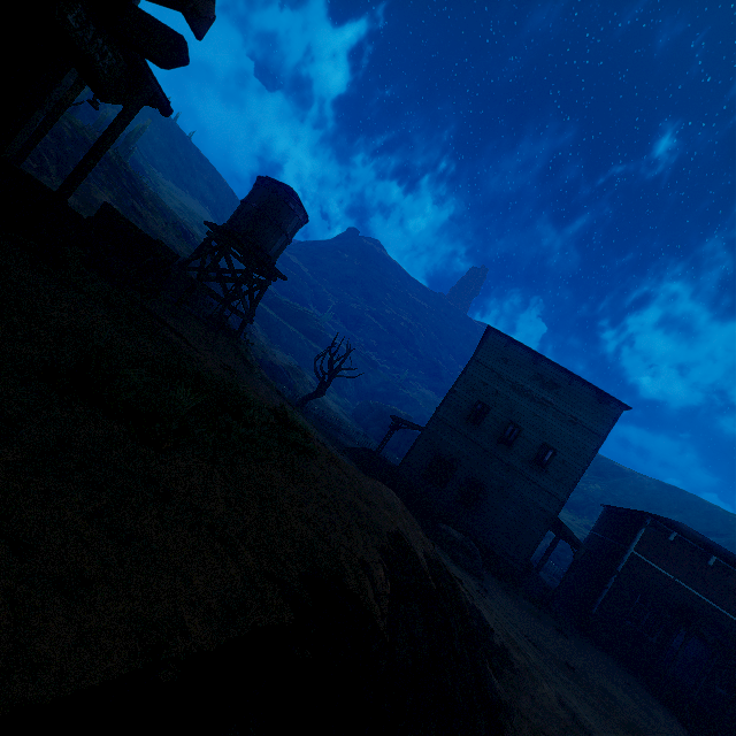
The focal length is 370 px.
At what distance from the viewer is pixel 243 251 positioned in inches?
568

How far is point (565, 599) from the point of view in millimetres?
23734

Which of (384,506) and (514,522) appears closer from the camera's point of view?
(384,506)

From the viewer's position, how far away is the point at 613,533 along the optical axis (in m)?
22.7

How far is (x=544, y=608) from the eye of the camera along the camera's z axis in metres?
17.9

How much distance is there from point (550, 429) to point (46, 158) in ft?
94.5

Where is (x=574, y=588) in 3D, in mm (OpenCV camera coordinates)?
(12972, 13839, 23125)

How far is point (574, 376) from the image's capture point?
20.1 meters

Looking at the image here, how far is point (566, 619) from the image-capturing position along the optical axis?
1952 cm

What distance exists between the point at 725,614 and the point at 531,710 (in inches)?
678

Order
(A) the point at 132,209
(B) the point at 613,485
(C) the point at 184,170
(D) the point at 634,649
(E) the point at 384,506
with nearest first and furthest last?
(E) the point at 384,506, (D) the point at 634,649, (A) the point at 132,209, (B) the point at 613,485, (C) the point at 184,170

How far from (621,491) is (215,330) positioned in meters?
72.4

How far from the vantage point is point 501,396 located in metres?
20.7

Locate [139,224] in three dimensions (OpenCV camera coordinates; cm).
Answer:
(-1409, -884, 2272)

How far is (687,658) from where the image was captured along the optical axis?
2241 centimetres

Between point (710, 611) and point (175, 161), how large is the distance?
309ft

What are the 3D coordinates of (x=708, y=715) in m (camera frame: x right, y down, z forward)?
(14.36, 14.65, 15.50)

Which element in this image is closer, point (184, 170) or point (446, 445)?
point (446, 445)

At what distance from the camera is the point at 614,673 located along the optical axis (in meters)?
15.5

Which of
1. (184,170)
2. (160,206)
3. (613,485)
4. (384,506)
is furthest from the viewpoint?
(184,170)

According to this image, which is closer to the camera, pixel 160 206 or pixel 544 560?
pixel 544 560

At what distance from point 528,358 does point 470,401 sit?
4.09 m

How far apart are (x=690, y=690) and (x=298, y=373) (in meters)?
35.4
